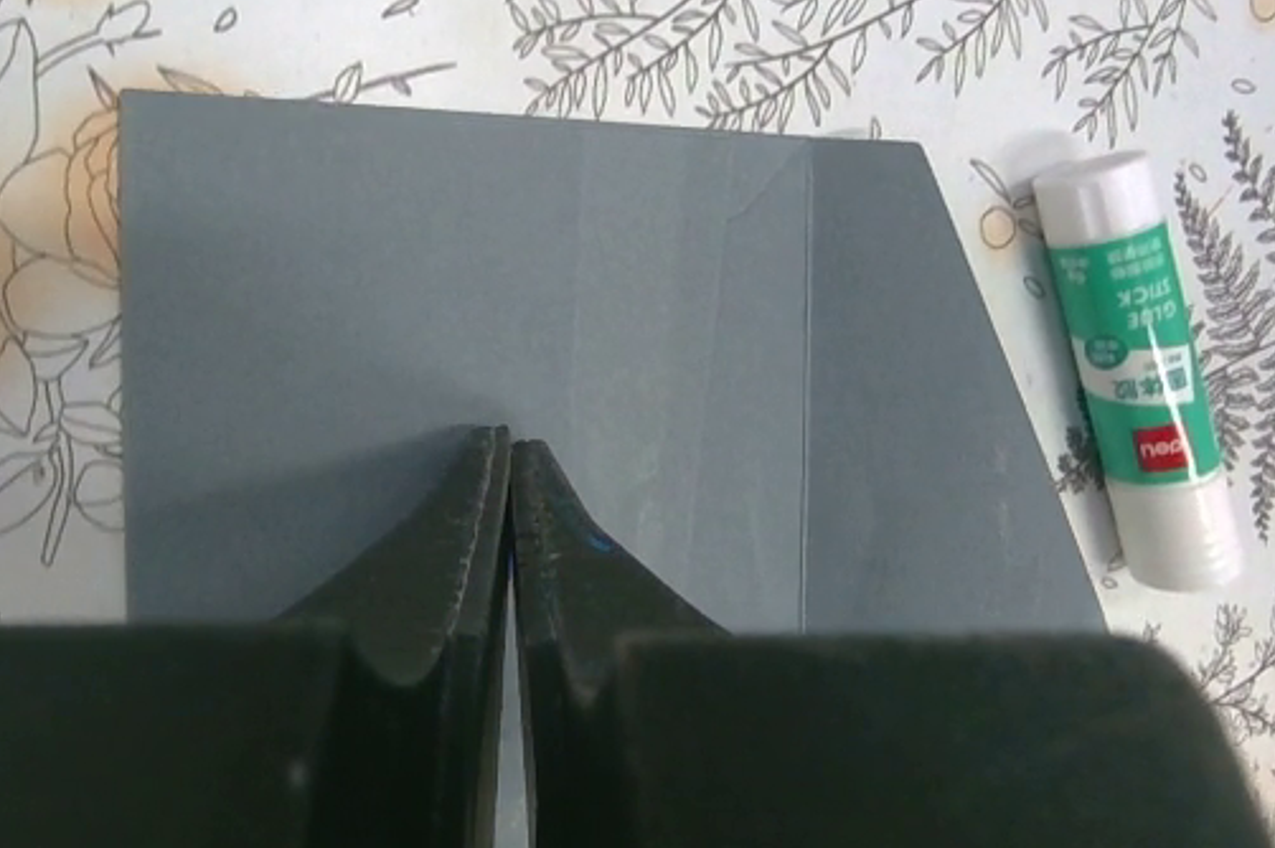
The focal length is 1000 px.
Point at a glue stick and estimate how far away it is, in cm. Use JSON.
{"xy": [1106, 227], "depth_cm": 17.4}
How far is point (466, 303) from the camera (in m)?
0.150
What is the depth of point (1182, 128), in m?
0.202
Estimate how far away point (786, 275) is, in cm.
16.9
